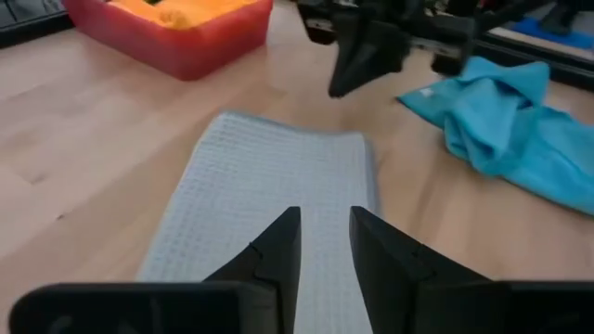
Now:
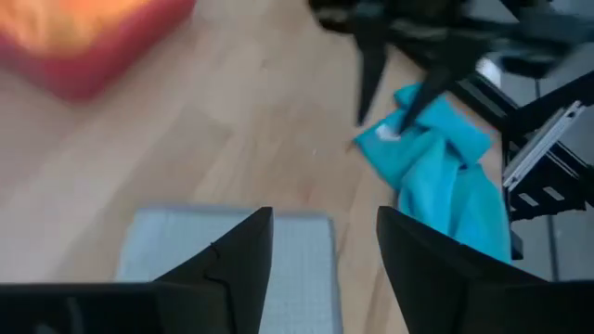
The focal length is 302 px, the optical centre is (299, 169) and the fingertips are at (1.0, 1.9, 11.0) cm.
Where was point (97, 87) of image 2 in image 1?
[201, 73]
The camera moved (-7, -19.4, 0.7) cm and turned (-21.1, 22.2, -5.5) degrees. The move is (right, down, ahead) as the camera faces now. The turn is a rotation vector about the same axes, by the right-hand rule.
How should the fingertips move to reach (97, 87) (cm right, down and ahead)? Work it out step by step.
In image 1: (201, 73)
Lens distortion: small
With the camera's turn undone = (201, 73) rotated by (21.1, -22.2, 5.5) degrees = (11, -153)
Disparity in y = -153 - 87 = -240 px
Pixels from centre = -153 - 169 = -322 px
Depth = (focal length * move down - pixels from centre * move ahead) / disparity = (302 * (-19.4) - (-322) * 0.7) / (-240) = (-5858.8 - (-225.4)) / (-240) = -5633.4 / (-240) = 23.5 cm
Right of the camera ~ -15.9 cm
Down from the camera ~ -6.5 cm
From the fingertips = (right, down, depth) - fingertips = (-15.9, -6.5, 23.5) - (1.0, 1.9, 11.0) = (-16.9, -8.4, 12.5) cm
Between the fingers? no
